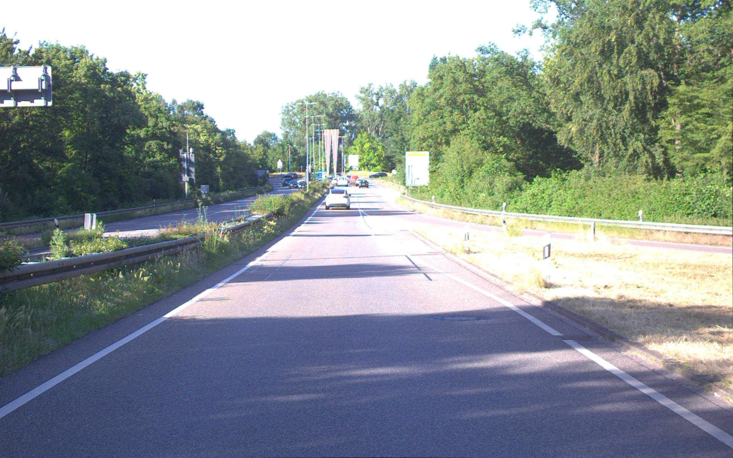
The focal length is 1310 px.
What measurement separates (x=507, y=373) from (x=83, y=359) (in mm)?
4238

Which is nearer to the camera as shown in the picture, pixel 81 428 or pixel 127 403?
pixel 81 428

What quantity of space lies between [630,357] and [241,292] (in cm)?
1065

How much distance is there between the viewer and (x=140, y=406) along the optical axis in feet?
33.1

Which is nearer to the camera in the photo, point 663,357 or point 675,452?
point 675,452

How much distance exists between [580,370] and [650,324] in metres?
4.09

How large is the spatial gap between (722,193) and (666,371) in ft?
157

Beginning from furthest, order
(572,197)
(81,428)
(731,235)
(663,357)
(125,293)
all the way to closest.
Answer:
1. (572,197)
2. (731,235)
3. (125,293)
4. (663,357)
5. (81,428)

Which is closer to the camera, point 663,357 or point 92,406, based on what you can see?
point 92,406

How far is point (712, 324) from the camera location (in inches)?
683

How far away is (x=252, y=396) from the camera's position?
10616 millimetres

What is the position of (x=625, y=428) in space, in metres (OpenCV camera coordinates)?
(1.84, 1.43, 9.18)

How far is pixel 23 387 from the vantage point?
36.4 ft

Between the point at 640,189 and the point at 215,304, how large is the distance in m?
47.0

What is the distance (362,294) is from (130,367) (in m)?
10.8

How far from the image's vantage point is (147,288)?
20659 mm

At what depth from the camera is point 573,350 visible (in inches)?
556

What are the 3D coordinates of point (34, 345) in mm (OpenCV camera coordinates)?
(-3458, 1270, 13744)

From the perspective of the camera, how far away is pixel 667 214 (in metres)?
61.4

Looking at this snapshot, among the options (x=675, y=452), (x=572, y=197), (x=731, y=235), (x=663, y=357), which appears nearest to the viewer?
(x=675, y=452)

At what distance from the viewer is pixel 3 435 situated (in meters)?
8.63

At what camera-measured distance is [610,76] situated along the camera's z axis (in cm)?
7368

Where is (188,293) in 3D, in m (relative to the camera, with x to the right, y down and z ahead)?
(-3.08, 1.20, 22.97)
